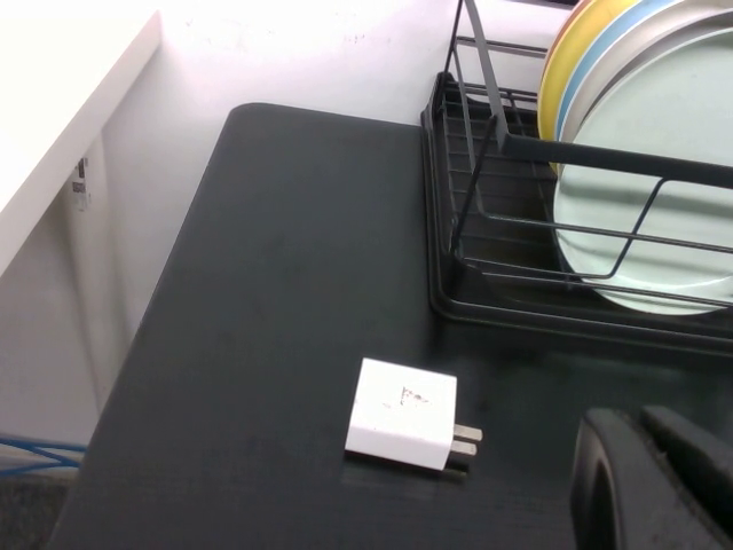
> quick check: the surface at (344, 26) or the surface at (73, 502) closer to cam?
the surface at (73, 502)
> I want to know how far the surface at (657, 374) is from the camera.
454 millimeters
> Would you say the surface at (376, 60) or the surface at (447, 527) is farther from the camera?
the surface at (376, 60)
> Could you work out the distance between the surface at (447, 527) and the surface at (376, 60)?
492 millimeters
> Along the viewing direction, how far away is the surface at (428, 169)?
611 millimeters
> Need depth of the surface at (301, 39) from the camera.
680 millimeters
